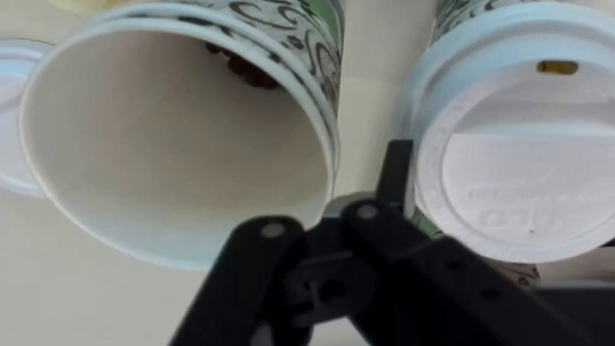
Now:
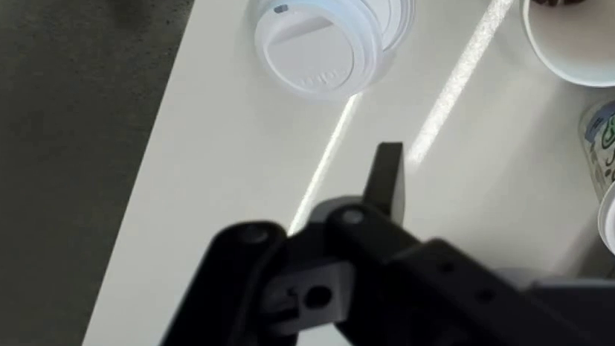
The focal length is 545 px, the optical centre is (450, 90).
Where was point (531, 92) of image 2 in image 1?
hidden
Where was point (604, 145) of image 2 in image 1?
hidden
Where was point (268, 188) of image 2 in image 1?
[69, 326]
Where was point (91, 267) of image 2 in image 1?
hidden
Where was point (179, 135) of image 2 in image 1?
out of view
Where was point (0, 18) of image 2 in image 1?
out of view
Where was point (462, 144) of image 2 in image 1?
hidden
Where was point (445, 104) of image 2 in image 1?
hidden
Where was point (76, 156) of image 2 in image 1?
hidden
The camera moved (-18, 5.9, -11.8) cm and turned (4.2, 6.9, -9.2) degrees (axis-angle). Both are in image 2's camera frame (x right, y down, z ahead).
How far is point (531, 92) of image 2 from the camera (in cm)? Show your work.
Same point in image 1: hidden, so can't triangulate
Estimated depth ≈ 42.6 cm
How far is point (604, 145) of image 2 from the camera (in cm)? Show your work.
Same point in image 1: hidden, so can't triangulate
Estimated depth ≈ 38.6 cm
